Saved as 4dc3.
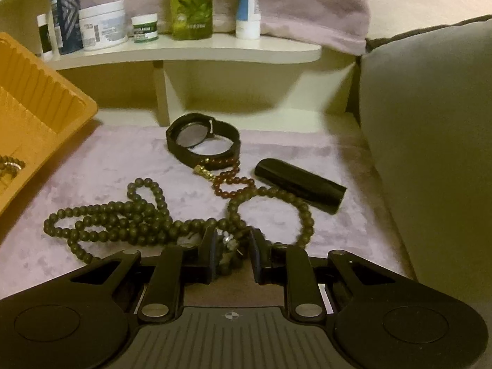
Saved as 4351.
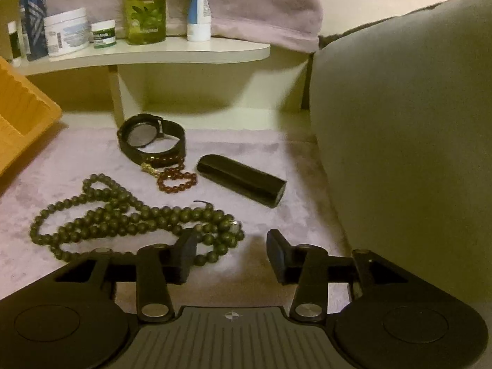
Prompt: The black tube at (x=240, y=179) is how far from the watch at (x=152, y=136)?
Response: roughly 11.4cm

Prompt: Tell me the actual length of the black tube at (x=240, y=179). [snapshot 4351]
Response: roughly 7.9cm

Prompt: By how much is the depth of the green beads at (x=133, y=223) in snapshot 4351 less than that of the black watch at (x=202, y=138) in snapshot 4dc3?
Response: 7.6cm

